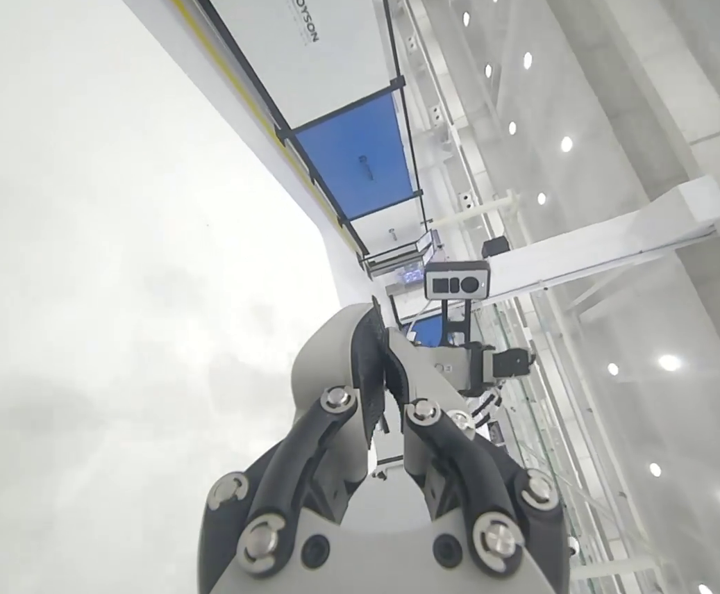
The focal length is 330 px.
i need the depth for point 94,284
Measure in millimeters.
227 millimeters
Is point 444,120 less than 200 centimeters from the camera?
no
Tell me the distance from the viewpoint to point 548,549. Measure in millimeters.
53 millimeters
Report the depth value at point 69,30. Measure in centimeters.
28.1 centimeters
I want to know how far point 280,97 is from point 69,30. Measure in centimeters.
244.3 centimeters
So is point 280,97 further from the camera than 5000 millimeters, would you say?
no
